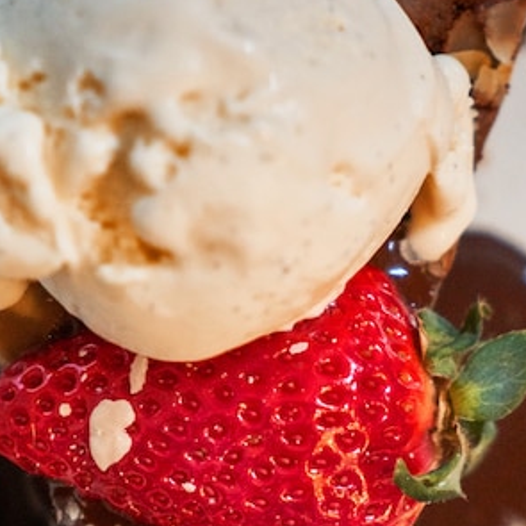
How far back from the ice cream scoop near (184,127) is the point at (166,466) along the optical axis? In centimetres, please. Round it. Tell me briefly.
Answer:
Roughly 2 cm.
I want to know how far the fresh strawberry is from the camera. In centimetres, please. Round it. Tell me briefly.
Answer:
Estimated at 16 cm.
What's the distance from my viewpoint to the green strawberry stem? In centimetres, please. Round it. Tell me briefly.
Answer:
Estimated at 15 cm.
What is the true 3D distance from the ice cream scoop near (184,127) to the fresh strawberry near (252,434)? In centimetres, please. Round it. Answer in a sentence.
Answer:
That's roughly 3 cm.
Along the viewing direction, how far away is the point at (148,476)? In centimetres, please. Round it. Answer in a sentence.
Answer:
That's 16 cm.
Find the real distance, not the image one, between the green strawberry stem near (469,394) and the point at (166,466). In centimetres, please. Round it. Answer in a sentence.
Answer:
That's roughly 3 cm.
Please report the distance between the lens and the point at (498,25). In centimetres, please. Round it. Tell me briefly.
Answer:
Approximately 18 cm.
